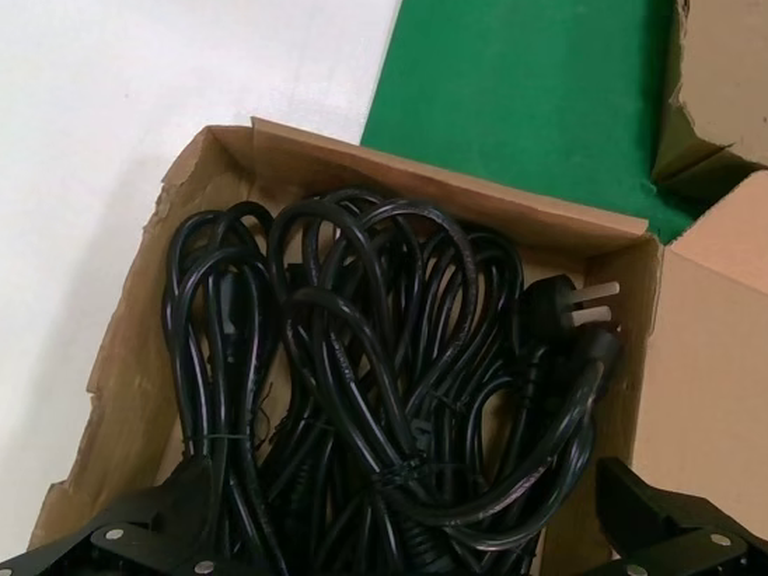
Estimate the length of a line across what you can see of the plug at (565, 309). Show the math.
Real span ≈ 3.8 cm
Opposite edges: (520, 309), (610, 309)
Span in pixels = 610 - 520 = 90 px
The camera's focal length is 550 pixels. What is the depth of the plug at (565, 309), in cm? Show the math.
Distance from the camera = focal length * real span / span in pixels = 550 * 3.8 / 90 = 23.2 cm
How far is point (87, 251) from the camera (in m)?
0.26
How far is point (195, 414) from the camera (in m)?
0.21
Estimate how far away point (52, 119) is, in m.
0.28
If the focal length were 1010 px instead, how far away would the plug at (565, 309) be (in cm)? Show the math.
Distance from the camera = focal length * real span / span in pixels = 1010 * 3.8 / 90 = 42.6 cm
